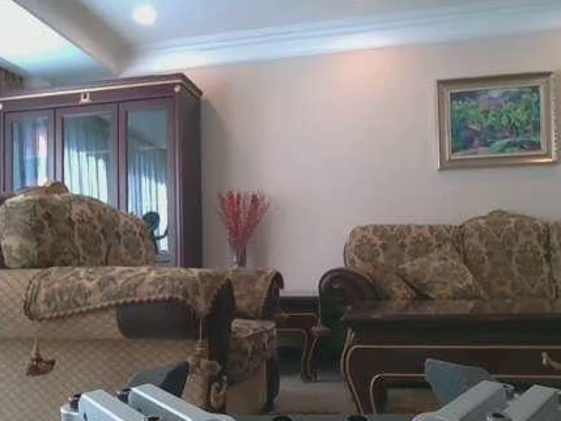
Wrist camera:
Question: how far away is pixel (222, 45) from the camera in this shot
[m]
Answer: 4.262 metres

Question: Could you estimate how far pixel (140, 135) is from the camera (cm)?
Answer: 389.3 centimetres

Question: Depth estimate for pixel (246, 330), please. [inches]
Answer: 76.6 inches

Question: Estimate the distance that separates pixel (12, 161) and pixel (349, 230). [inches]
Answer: 106.9 inches

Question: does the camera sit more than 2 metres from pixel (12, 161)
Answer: yes

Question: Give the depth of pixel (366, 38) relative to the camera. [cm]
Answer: 402.8 centimetres

